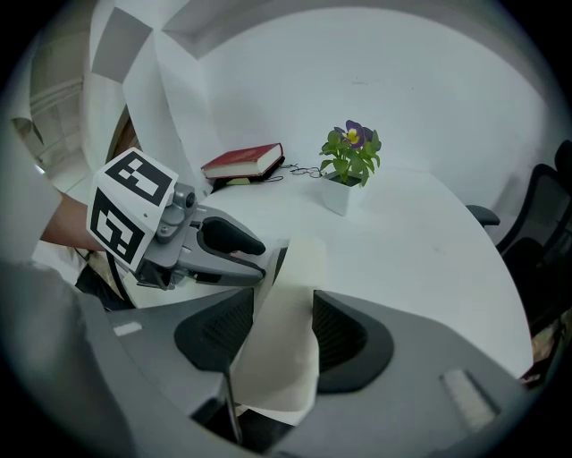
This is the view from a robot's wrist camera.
> is the point at (261, 184) further away than 80 centimeters from cam
(A) Yes (B) No
B
> Does the camera see the point at (358, 245) at a greater distance than the point at (396, 209)?
(A) No (B) Yes
A
> From where this photo was taken, how far away is the point at (324, 135)?
(A) 39.2 centimeters (B) 95.7 centimeters (C) 149.4 centimeters (D) 61.2 centimeters
A
> I need the actual distance from the point at (277, 182) to the point at (249, 122), not the on-screen one.
(A) 7.7 centimeters (B) 14.6 centimeters (C) 27.7 centimeters (D) 4.1 centimeters
C
> Report the depth value at the point at (277, 182).
(A) 81.1 centimeters (B) 57.6 centimeters (C) 40.9 centimeters
C
